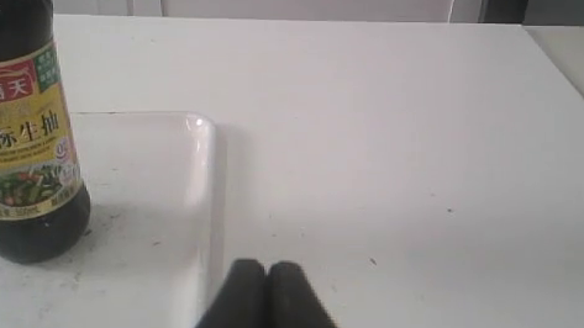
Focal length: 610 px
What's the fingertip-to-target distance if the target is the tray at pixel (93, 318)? about 244 mm
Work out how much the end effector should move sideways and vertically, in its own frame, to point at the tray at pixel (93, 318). 93 mm left, then 135 mm down
